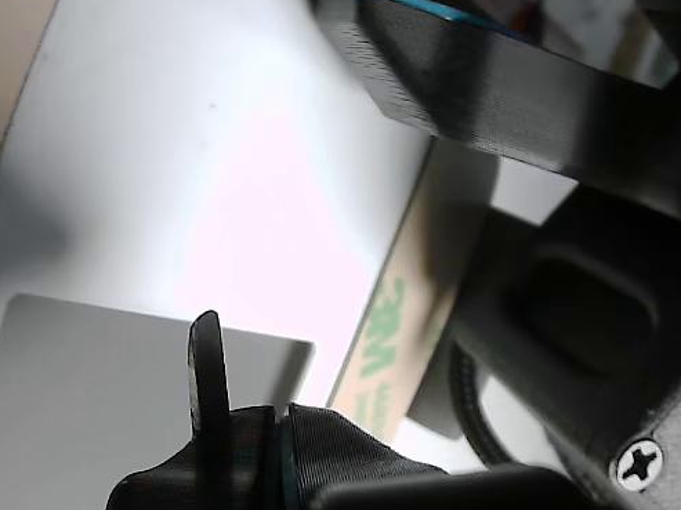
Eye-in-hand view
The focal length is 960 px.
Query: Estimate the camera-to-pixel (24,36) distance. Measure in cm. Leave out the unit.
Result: 12.2
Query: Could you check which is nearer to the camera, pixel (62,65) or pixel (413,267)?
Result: pixel (62,65)
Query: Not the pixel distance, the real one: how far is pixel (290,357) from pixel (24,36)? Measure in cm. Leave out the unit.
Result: 9.3
